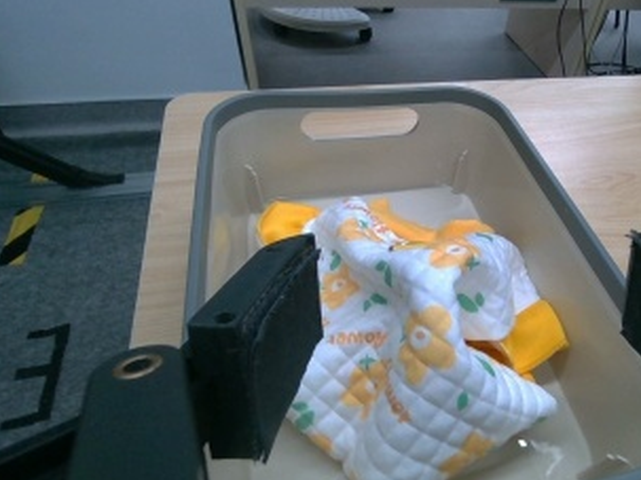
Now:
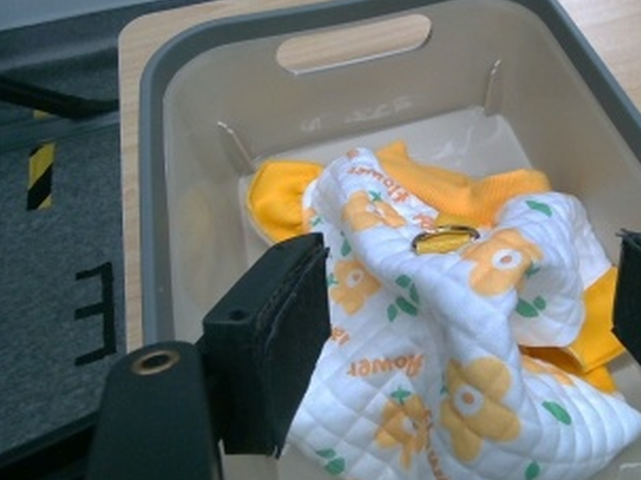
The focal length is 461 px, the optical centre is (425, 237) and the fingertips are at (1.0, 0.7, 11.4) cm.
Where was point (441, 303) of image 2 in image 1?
[407, 273]
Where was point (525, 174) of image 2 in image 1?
[477, 223]
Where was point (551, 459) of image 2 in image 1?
[477, 394]
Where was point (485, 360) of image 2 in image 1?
[435, 308]
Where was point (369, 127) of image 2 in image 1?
[361, 191]
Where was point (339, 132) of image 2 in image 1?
[337, 190]
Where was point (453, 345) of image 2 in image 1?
[413, 301]
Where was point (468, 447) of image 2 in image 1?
[417, 374]
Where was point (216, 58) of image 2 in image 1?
[259, 117]
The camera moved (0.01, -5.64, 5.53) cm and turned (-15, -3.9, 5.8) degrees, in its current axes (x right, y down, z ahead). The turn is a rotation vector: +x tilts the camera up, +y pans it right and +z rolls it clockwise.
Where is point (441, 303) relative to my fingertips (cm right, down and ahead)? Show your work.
In image 1: (407, 273)
Lens distortion: small
With the camera's turn undone = (407, 273) rotated by (15, 3.9, -5.8) degrees = (436, 151)
Disparity in y = 151 − 303 = -152 px
Pixels from centre = 151 − 237 = -86 px
Depth = (focal length × move down − pixels from centre × move ahead) ÷ disparity = (461 × (-5.64) − (-86) × 5.53) ÷ (-152) = (-2600.04 − (-475.58)) ÷ (-152) = -2124.46 ÷ (-152) = 14.0 cm
Right of the camera = (x − centre x) × depth ÷ focal length = (441 − 425) × 14.0 ÷ 461 = 0.5 cm
Down from the camera = (y − centre y) × depth ÷ focal length = (303 − 237) × 14.0 ÷ 461 = 2.0 cm
From the fingertips = (right, down, depth) − fingertips = (0.5, 2.0, 14.0) − (1.0, 0.7, 11.4) = (-0.5, 1.3, 2.6) cm
Would closing now pinch that exact spot? no
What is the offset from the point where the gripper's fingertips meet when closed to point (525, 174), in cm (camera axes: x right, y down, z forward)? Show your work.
In image 1: (477, 223)
Lens distortion: small
With the camera's turn undone = (477, 223) rotated by (15, 3.9, -5.8) degrees = (504, 90)
Disparity in y = 90 − 174 = -84 px
Pixels from centre = 90 − 237 = -147 px
Depth = (focal length × move down − pixels from centre × move ahead) ÷ disparity = (461 × (-5.64) − (-147) × 5.53) ÷ (-84) = (-2600.04 − (-812.91)) ÷ (-84) = -1787.13 ÷ (-84) = 21.3 cm
Right of the camera = (x − centre x) × depth ÷ focal length = (525 − 425) × 21.3 ÷ 461 = 4.6 cm
Down from the camera = (y − centre y) × depth ÷ focal length = (174 − 237) × 21.3 ÷ 461 = -2.9 cm
From the fingertips = (right, down, depth) − fingertips = (4.6, -2.9, 21.3) − (1.0, 0.7, 11.4) = (3.6, -3.6, 9.9) cm
Would closing now pinch that exact spot? no
